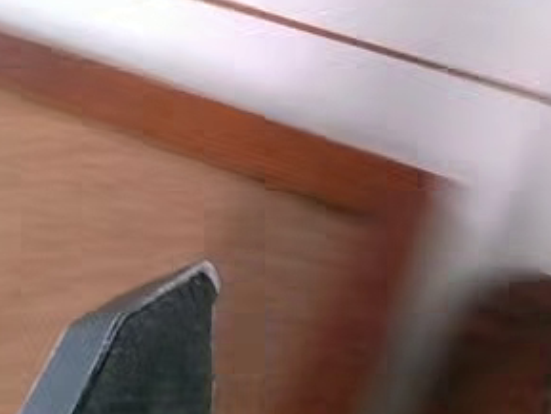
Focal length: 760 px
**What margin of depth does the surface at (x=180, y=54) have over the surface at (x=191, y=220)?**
3.2 centimetres

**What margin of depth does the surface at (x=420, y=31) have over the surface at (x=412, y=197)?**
3.0 centimetres

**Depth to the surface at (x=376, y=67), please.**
21.4 centimetres

